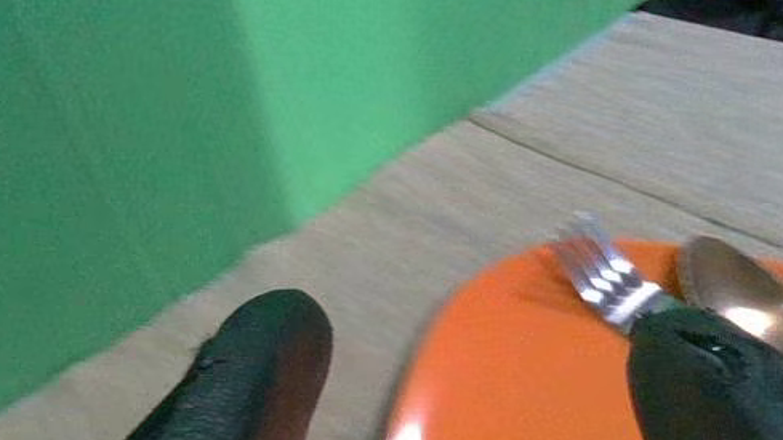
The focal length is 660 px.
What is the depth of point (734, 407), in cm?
7.1
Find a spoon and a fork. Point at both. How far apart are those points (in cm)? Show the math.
Spoon: at (722, 280), depth ≈ 25.4 cm
Fork: at (604, 276), depth ≈ 26.3 cm
Difference across the image ≈ 4.4 cm
Depth difference = 26.3 − 25.4 = 0.9 cm
Total distance = √(difference across the image² + depth difference²) = √(4.4² + 0.9²) = 4.5 cm
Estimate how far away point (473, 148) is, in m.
0.377
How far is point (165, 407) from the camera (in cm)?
7.1
